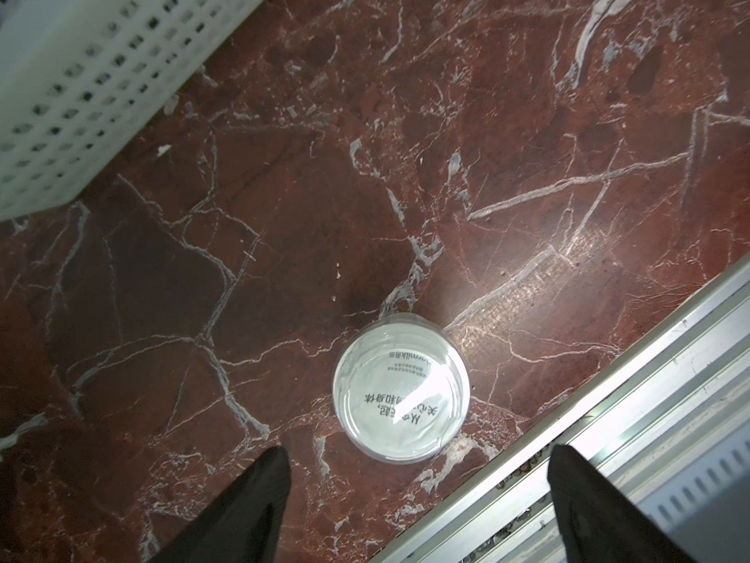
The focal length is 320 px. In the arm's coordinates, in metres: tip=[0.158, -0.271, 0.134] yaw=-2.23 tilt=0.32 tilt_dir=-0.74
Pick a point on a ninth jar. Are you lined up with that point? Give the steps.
Ninth jar: at (402, 390)
Going straight down, the gripper lands at: (414, 363)
Error right in the image ≈ -0.006 m
Error up in the image ≈ -0.015 m
Image right, in the arm's axes = (cos(yaw), sin(yaw)) = (cos(-2.23), sin(-2.23)) = (-0.612, -0.790)
Image up, in the arm's axes = (-sin(yaw), cos(yaw)) = (0.790, -0.612)
Move = error right × image right + error up × image up = -0.006 × (-0.612, -0.790) + (-0.015) × (0.790, -0.612) = (-0.008, 0.014) m
Goal = tip + move = (0.158, -0.271) + (-0.008, 0.014) = (0.150, -0.257) m
Length of the move = √((-0.008)² + 0.014²) = 0.016 m
Lined up (within 0.02 m)? 0.016 < 0.02, so yes
